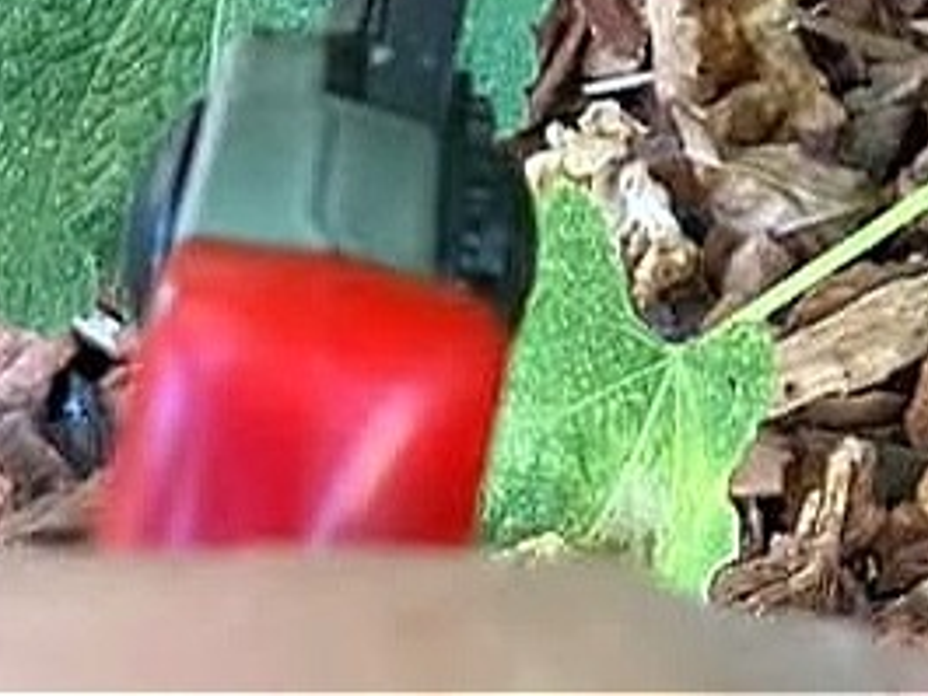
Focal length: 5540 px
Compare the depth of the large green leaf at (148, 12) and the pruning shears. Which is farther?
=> The large green leaf
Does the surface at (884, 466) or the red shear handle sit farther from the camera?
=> The surface at (884, 466)
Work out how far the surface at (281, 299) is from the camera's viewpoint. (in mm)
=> 518 millimetres
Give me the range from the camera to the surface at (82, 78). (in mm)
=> 737 millimetres
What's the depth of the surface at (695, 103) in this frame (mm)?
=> 852 millimetres
